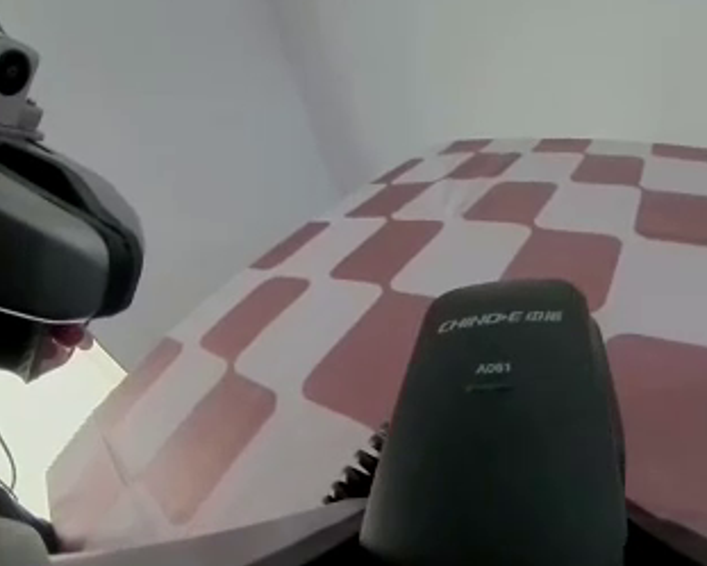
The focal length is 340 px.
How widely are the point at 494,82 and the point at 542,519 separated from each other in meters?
1.050

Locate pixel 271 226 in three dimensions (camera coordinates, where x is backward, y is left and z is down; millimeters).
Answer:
(-1407, 315, -215)

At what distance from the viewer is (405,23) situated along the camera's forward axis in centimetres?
92.0

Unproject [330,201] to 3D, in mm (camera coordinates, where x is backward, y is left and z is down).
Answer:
(-1559, 105, -350)

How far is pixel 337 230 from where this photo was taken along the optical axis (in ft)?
1.140

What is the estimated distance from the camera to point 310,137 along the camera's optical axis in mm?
1436

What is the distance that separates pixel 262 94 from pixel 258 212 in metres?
0.426

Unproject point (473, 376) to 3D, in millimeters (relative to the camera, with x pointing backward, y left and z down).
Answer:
(-81, -29, 24)

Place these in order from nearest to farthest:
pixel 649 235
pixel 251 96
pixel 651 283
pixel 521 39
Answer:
1. pixel 651 283
2. pixel 649 235
3. pixel 521 39
4. pixel 251 96

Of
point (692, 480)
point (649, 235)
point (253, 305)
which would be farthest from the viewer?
point (253, 305)

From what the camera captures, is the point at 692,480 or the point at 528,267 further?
the point at 528,267

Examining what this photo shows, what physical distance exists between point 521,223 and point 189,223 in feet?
3.928

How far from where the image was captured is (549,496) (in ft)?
0.171

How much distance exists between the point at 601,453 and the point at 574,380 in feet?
0.064

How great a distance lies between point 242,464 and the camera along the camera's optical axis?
16.1 centimetres

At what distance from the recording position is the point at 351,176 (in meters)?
1.462

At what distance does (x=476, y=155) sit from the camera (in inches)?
15.67

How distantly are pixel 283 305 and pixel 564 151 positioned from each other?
1.082 feet

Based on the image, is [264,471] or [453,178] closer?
[264,471]

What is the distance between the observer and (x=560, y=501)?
0.050m

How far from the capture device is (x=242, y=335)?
0.850 feet

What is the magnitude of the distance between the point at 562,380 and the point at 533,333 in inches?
0.66

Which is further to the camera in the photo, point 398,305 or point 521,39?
point 521,39
